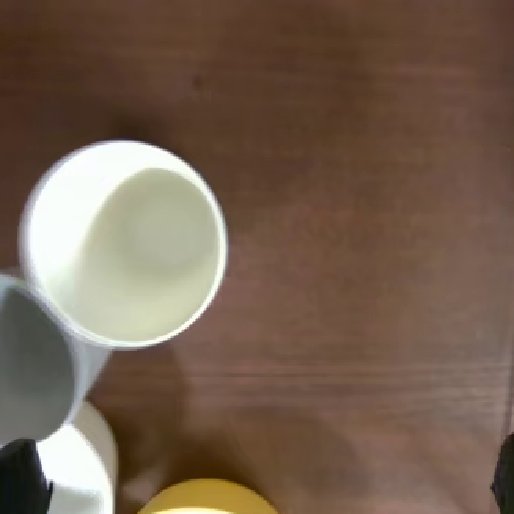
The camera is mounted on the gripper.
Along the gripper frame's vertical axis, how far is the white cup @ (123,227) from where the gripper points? 2.1 centimetres down
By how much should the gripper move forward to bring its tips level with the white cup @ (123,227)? 18.8 centimetres
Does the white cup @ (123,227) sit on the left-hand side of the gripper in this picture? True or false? true
